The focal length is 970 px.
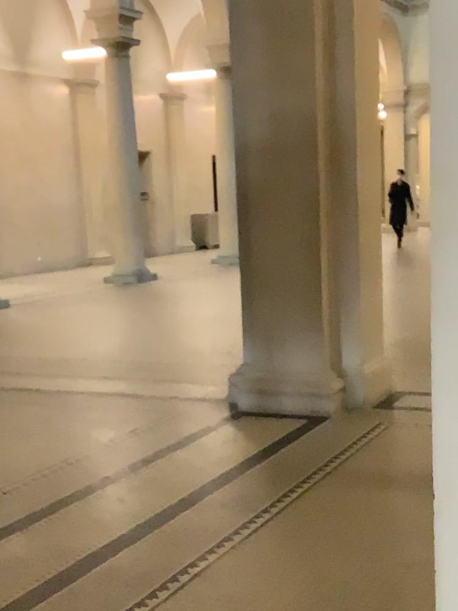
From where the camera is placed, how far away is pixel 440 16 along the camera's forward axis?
155cm

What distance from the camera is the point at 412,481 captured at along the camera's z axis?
4.78 meters

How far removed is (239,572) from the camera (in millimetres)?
3752

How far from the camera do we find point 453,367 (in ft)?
5.12

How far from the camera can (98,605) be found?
3537mm
